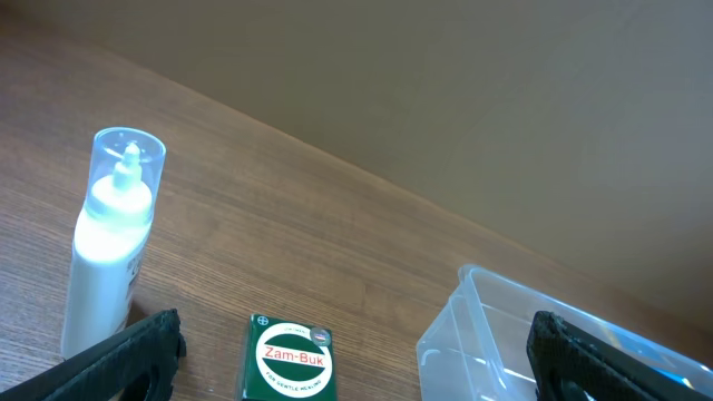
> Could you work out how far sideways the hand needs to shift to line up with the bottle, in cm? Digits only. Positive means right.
-10.6
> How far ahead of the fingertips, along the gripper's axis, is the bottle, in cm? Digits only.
6.7
